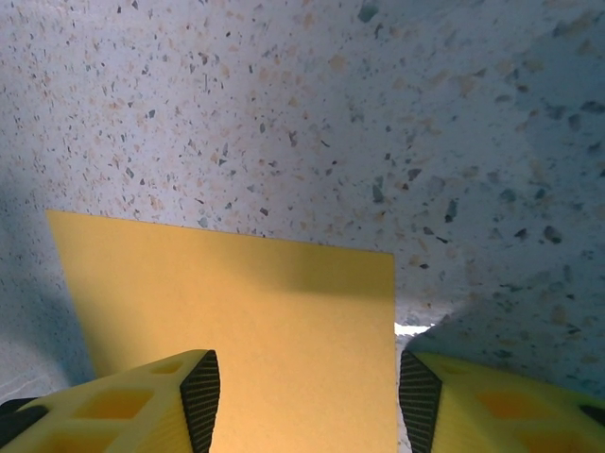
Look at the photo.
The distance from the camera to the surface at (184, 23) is 10.1 centimetres.
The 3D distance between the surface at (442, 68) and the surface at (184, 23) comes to 7.2 centimetres.
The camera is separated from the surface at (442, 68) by 6.8 centimetres.
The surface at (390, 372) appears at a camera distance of 9.6 centimetres.
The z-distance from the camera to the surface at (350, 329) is 9.9 centimetres.
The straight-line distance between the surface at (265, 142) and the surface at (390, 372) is 6.8 centimetres.
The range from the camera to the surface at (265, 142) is 9.7 centimetres.
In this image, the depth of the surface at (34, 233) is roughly 21.1 centimetres.
